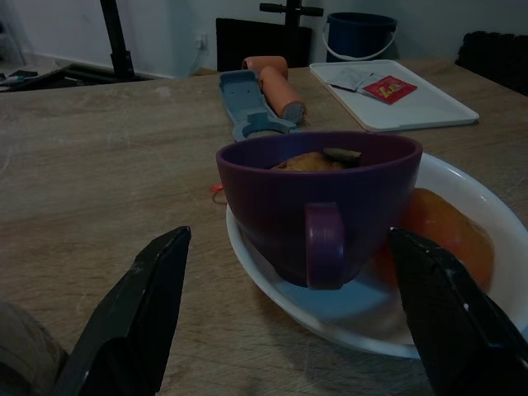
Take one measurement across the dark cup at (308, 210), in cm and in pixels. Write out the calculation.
Real size ≈ 7.8 cm
Opposite edges: (231, 210), (403, 210)
Apparent size = 403 - 231 = 172 px
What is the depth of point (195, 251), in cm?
22.6
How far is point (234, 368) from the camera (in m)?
0.17
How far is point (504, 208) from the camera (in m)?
0.19
